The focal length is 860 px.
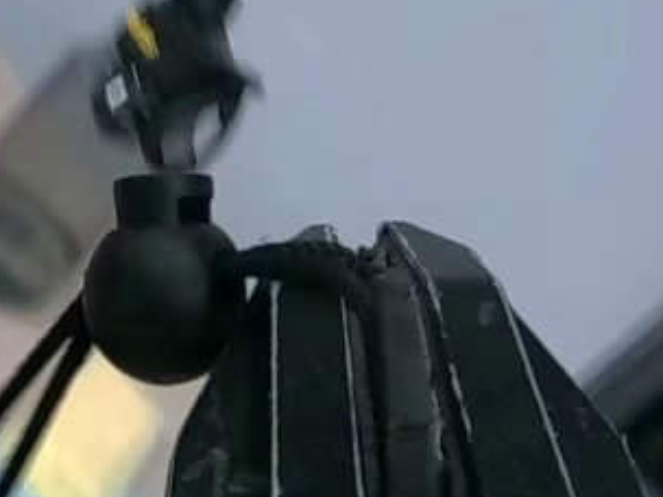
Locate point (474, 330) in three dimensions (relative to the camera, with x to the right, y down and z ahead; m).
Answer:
(0.012, 0.007, 0.076)

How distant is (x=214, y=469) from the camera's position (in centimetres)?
6.6

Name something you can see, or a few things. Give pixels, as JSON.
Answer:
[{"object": "drawstring cord", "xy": [299, 269]}, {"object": "round cord stopper", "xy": [158, 288]}]

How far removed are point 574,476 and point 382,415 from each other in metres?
0.014

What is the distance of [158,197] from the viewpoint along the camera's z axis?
0.318 ft

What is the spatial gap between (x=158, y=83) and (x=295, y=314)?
1.181 ft

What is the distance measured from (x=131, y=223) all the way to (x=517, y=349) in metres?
0.045

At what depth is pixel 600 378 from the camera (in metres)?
0.787

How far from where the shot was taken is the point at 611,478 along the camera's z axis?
6.7 cm

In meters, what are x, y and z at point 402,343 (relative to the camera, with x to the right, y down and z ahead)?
(0.006, 0.008, 0.073)

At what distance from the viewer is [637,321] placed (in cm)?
76.6

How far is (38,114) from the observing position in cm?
43.1

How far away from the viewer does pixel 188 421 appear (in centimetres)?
7.3

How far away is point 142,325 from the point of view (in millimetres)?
90
